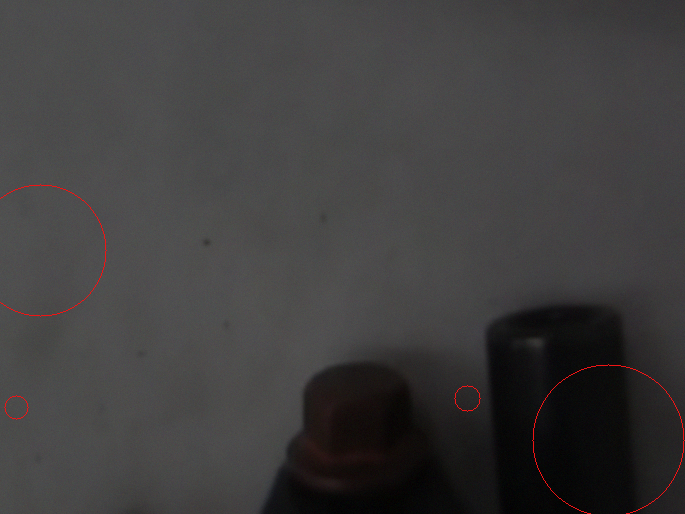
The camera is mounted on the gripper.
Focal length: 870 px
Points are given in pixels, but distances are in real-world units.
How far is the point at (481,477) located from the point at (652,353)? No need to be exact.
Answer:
1 inch
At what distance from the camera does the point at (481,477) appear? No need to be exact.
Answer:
5 inches
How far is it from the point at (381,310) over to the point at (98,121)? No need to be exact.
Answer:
2 inches
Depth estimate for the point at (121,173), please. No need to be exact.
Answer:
5 inches
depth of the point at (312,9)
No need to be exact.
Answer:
5 inches
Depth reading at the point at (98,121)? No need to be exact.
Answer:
5 inches
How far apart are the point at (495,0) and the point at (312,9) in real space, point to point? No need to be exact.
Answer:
1 inch
